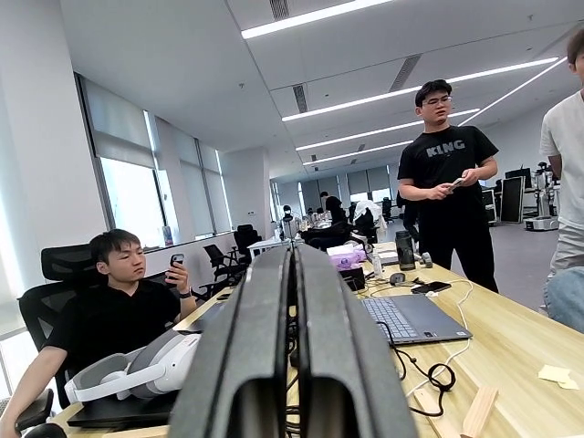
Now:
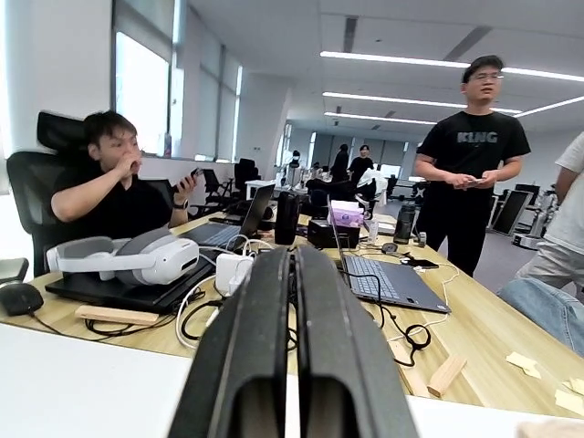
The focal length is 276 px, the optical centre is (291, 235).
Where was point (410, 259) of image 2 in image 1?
[420, 285]
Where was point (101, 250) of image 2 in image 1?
[115, 369]
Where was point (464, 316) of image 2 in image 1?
[486, 336]
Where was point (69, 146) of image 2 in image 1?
[74, 270]
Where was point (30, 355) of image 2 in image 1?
out of view
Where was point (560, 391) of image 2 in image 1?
out of view
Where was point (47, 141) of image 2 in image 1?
[53, 273]
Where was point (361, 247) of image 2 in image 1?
[370, 285]
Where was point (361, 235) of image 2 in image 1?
[367, 272]
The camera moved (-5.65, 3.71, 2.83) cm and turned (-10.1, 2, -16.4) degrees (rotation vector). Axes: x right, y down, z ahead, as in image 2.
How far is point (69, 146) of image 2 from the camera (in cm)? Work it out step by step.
In image 1: (74, 270)
Lens distortion: small
Without the rotation = (74, 270) rotated by (10.1, -2, 16.4) degrees = (61, 155)
Shift in y = 155 − 146 = 9 px, too small to triangulate
Depth ≈ 109.1 cm
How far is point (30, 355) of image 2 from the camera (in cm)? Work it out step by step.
In image 1: out of view, so can't triangulate
Depth ≈ 39.3 cm
